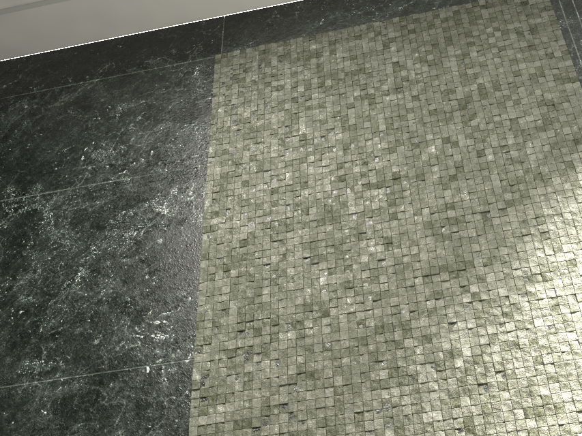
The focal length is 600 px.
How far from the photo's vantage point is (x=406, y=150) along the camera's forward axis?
1.55 m

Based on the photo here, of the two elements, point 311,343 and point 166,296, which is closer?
point 311,343

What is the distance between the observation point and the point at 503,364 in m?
1.20

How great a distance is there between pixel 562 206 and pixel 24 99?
1721 mm

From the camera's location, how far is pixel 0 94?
217cm

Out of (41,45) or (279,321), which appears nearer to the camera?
(279,321)

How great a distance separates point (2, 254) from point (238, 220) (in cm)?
68

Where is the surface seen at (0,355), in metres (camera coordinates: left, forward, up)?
(0.70, 1.62, -0.34)

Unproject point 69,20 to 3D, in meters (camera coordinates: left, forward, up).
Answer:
(0.71, 2.10, 0.64)

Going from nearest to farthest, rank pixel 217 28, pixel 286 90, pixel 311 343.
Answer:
pixel 311 343
pixel 286 90
pixel 217 28

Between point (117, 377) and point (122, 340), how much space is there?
88 millimetres

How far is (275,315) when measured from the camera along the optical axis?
1429 mm

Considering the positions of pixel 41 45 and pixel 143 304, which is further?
pixel 41 45

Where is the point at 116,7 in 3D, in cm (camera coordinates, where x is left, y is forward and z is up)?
(55, 205, 68)

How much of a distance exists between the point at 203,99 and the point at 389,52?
58 cm

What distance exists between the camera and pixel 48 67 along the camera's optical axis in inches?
85.5

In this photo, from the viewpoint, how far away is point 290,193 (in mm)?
1596

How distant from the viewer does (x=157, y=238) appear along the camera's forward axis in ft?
5.43

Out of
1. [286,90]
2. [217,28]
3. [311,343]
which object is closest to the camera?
[311,343]

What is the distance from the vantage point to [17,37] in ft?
7.13

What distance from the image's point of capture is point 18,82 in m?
2.18

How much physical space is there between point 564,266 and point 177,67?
134cm

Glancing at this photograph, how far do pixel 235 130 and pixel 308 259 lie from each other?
1.63 ft
